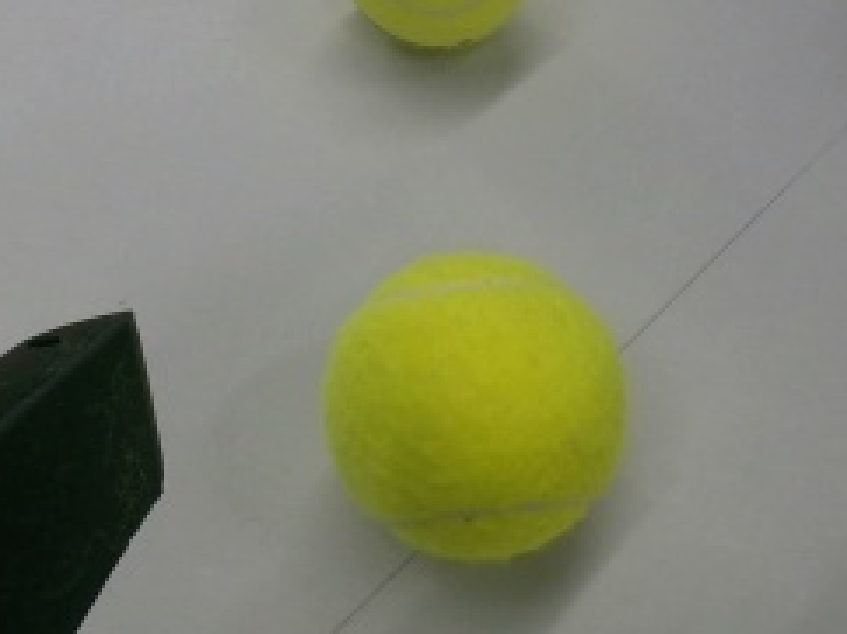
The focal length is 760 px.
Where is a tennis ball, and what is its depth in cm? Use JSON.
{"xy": [477, 369], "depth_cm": 13.8}
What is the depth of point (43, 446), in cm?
7.1
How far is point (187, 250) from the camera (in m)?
0.221
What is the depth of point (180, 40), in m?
0.263
